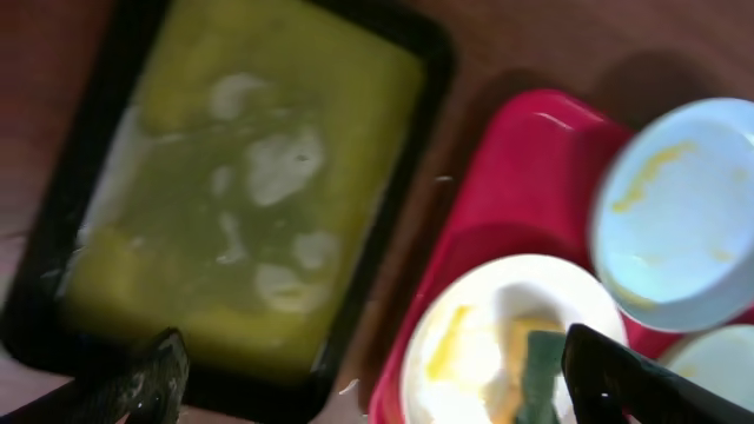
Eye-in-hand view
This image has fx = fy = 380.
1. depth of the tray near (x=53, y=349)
8.7 inches.
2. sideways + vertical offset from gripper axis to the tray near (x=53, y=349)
Move 7.5 inches left and 3.8 inches down.
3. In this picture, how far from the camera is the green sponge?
Around 11.5 inches.
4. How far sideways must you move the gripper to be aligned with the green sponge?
Around 5.1 inches right.
